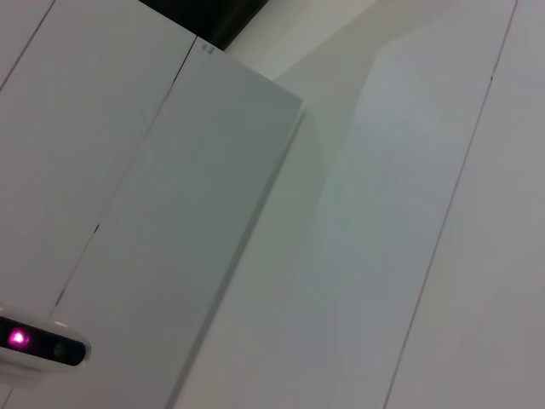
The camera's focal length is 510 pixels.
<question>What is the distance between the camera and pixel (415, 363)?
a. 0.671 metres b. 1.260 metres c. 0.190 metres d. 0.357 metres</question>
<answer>a. 0.671 metres</answer>
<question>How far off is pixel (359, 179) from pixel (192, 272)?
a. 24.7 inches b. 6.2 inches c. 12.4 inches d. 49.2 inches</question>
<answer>a. 24.7 inches</answer>
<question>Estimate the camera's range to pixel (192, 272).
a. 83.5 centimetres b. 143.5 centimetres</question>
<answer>b. 143.5 centimetres</answer>
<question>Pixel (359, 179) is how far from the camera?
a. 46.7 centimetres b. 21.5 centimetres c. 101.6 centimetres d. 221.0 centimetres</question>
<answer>c. 101.6 centimetres</answer>
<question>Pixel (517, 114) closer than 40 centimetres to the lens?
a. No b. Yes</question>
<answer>a. No</answer>
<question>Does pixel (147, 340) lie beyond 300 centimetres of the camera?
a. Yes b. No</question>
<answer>b. No</answer>
